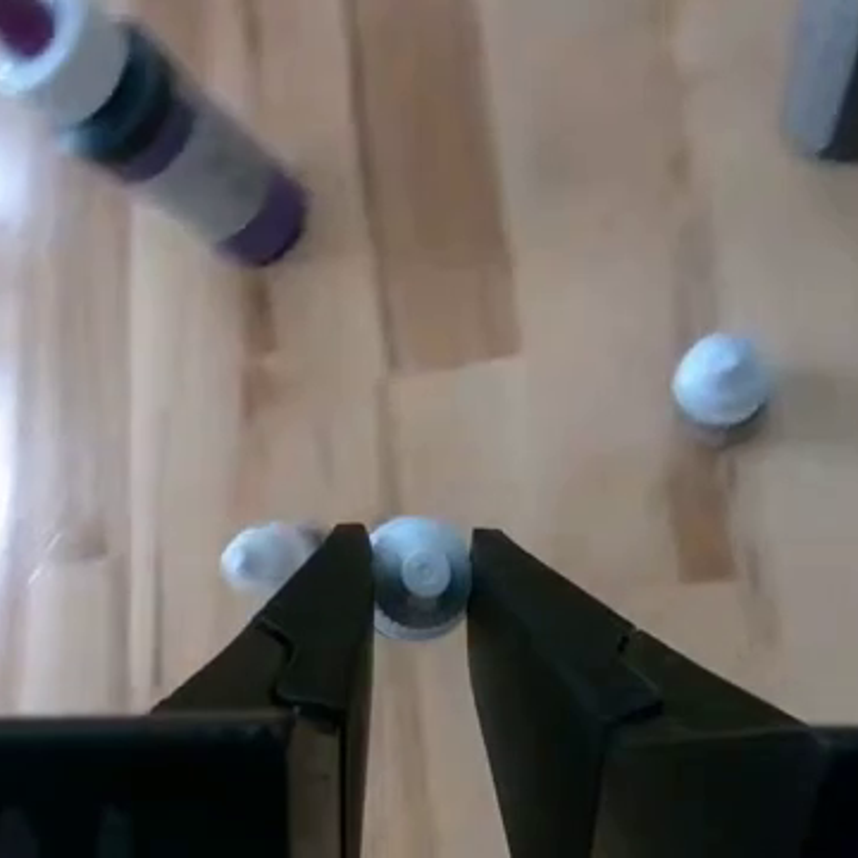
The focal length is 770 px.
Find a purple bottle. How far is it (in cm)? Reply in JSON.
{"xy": [86, 63], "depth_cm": 16.6}
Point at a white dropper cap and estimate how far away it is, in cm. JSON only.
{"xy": [723, 380], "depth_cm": 14.5}
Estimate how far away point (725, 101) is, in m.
0.199
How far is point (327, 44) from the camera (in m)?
0.255
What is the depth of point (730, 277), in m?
0.191
